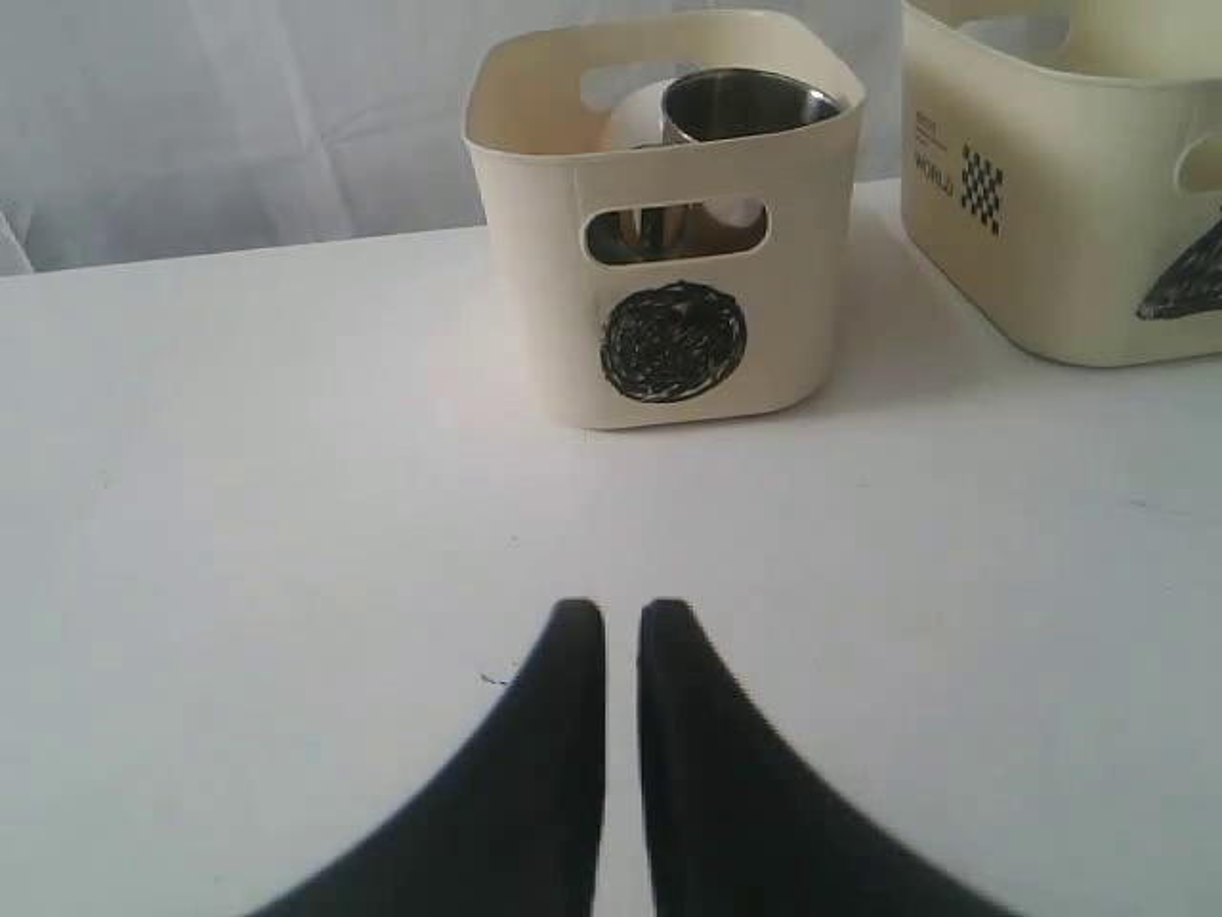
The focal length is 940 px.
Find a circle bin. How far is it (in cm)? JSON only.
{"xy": [659, 230], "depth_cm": 43.7}
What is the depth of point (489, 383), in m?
0.528
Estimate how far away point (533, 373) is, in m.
0.461
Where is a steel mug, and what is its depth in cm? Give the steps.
Location: (736, 106)
Endpoints: (663, 111), (823, 93)
Size in the image = √((823 − 663)² + (111 − 93)²) = 161 px
True size ≈ 7.7 cm
Depth = focal length × true size ÷ size in the image = 940 × 7.7 ÷ 161 = 45.0 cm
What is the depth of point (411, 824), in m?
0.071
